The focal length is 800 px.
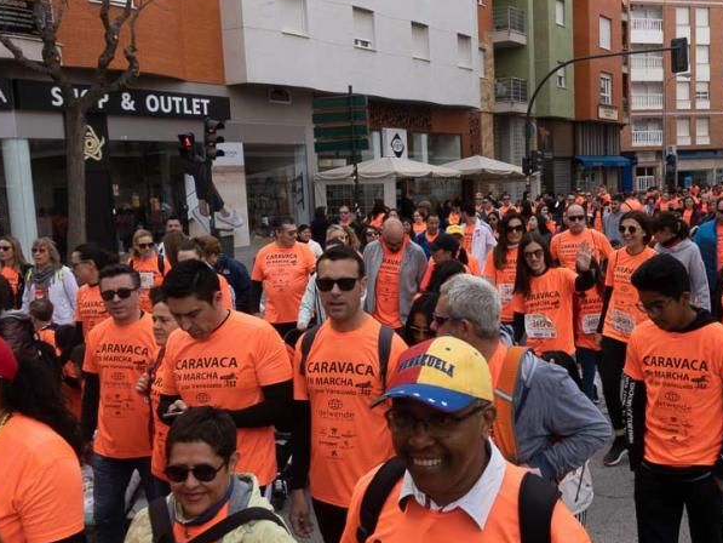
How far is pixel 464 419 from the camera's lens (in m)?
1.77

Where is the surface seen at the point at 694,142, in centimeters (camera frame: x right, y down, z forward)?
(2709, -1054, 6262)

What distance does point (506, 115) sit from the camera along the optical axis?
3597cm

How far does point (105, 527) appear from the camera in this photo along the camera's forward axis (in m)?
4.52

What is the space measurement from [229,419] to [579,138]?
4010 centimetres

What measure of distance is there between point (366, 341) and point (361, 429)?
0.40 meters

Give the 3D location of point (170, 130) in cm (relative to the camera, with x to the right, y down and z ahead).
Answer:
(-502, -374, 2204)

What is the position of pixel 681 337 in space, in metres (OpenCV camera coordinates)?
(1.51, 0.31, 3.63)

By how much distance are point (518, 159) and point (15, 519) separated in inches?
1407

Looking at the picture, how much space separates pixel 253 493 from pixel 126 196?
781 inches

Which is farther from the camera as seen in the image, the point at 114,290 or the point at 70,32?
the point at 70,32

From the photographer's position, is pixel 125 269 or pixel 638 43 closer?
pixel 125 269

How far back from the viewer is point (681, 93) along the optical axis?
62105 millimetres

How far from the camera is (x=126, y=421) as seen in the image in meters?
4.53

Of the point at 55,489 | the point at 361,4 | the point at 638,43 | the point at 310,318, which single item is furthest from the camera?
the point at 638,43

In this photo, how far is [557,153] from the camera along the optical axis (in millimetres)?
38975

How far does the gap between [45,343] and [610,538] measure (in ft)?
12.4

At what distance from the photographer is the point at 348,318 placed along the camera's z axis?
376 cm

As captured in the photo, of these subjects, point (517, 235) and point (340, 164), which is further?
point (340, 164)

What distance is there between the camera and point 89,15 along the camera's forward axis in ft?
63.8

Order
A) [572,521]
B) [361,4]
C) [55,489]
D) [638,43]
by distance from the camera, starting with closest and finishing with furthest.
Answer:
[572,521], [55,489], [361,4], [638,43]

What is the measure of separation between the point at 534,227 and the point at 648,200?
14631 millimetres

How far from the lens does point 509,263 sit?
25.3 ft
